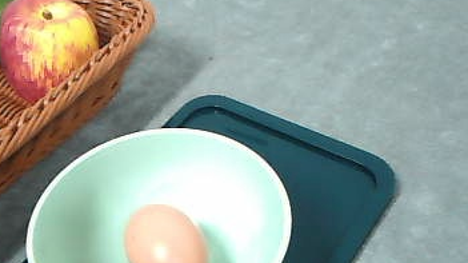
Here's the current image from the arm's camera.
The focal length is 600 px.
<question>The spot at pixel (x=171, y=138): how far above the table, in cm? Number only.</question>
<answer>5.8</answer>
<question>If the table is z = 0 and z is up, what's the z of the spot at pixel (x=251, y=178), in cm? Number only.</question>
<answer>5.0</answer>
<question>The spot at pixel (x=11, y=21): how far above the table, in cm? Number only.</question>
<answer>7.9</answer>
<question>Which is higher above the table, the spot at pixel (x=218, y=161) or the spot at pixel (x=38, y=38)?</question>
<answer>spot at pixel (x=38, y=38)</answer>
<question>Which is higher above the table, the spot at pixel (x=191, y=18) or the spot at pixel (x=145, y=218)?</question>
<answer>spot at pixel (x=145, y=218)</answer>
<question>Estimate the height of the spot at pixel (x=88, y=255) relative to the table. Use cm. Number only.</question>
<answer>2.0</answer>
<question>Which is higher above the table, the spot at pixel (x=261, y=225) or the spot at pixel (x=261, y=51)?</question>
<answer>spot at pixel (x=261, y=225)</answer>
